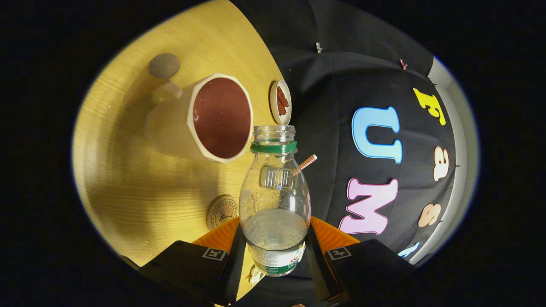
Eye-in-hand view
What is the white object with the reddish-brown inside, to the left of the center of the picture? It is a cup.
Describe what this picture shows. A fisheye view shows a gripper at a clear object above a wooden surface and a black cloth, with a pale vessel and colorful letters nearby.
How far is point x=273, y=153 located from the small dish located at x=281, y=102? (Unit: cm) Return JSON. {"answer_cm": 54.6}
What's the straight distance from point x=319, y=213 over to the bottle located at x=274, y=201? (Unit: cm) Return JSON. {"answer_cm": 61.5}
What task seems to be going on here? Handling a bottle with a gripper
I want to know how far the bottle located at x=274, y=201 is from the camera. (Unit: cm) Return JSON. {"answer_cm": 9.2}
